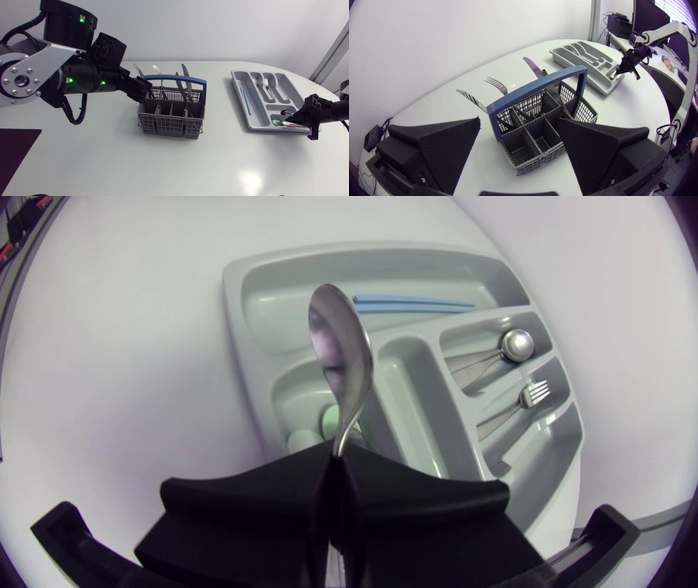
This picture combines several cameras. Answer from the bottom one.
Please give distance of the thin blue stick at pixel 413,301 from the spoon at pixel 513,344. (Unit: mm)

148

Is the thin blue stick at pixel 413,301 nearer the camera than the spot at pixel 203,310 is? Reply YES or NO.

NO

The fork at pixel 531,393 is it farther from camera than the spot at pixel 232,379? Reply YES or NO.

YES

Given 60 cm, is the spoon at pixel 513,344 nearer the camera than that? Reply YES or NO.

YES

